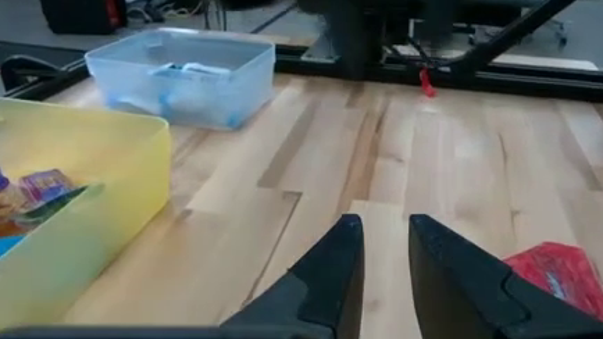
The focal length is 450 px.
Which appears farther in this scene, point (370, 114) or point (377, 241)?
point (370, 114)

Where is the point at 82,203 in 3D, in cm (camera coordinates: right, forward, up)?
(-13.1, 28.5, -2.0)

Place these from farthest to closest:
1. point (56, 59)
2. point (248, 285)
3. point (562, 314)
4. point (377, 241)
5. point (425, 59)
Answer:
point (56, 59) → point (425, 59) → point (377, 241) → point (248, 285) → point (562, 314)

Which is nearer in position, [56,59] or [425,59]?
[425,59]

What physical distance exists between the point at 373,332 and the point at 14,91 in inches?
19.87

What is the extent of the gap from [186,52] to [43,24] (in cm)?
432.9

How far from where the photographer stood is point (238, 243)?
33.8cm

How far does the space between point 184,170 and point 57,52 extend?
3643mm

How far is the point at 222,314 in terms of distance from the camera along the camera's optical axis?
0.284 meters

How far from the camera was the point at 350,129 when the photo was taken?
1.615 ft

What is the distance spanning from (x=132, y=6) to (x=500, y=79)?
4377mm

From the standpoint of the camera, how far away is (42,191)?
1.226 feet

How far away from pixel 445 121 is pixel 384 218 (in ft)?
0.664

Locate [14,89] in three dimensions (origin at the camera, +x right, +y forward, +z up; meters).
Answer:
(-0.332, 0.553, 0.094)

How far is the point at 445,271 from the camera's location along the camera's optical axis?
75mm

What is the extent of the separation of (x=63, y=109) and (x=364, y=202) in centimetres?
26.4

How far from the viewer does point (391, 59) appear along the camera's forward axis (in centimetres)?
62.6

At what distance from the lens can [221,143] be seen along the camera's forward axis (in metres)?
0.469

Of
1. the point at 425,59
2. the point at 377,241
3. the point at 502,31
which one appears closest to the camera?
the point at 377,241

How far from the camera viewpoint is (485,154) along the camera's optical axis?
1.441 feet

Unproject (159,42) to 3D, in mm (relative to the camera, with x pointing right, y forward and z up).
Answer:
(-186, 609, 168)

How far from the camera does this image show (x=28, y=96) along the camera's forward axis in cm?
55.3
